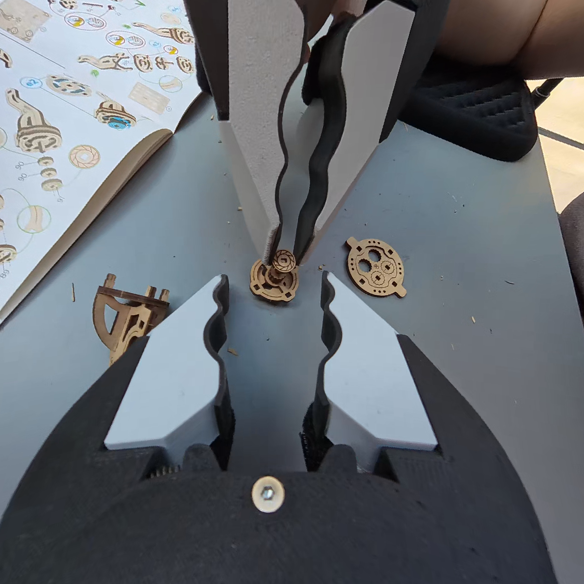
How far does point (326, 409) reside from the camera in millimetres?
70

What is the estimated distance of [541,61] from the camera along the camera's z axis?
285 millimetres

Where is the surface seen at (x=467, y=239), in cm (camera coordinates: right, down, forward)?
(13.7, -4.0, 22.8)

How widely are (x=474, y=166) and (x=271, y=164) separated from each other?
0.238 m

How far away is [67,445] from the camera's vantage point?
58 millimetres

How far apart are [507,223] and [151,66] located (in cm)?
30.1

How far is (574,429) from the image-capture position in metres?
0.190

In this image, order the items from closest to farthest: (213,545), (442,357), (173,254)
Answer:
(213,545)
(173,254)
(442,357)

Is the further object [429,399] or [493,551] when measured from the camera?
[429,399]

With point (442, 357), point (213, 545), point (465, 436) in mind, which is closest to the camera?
point (213, 545)

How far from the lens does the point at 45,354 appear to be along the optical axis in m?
0.122

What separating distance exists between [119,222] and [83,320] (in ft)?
0.193

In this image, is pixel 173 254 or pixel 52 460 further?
pixel 173 254

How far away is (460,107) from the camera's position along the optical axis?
256 millimetres

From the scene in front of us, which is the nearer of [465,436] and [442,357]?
[465,436]

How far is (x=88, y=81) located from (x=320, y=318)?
21.5 centimetres

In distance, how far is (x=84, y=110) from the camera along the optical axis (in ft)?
0.510

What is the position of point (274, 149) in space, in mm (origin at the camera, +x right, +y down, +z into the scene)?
(-7, -54, 109)

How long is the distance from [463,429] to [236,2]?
133 millimetres

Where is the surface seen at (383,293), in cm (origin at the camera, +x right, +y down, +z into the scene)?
(5.8, 0.2, 18.4)

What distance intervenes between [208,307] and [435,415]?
0.080 metres

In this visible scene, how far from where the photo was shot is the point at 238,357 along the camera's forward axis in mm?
147

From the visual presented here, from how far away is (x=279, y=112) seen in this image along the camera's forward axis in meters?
0.103
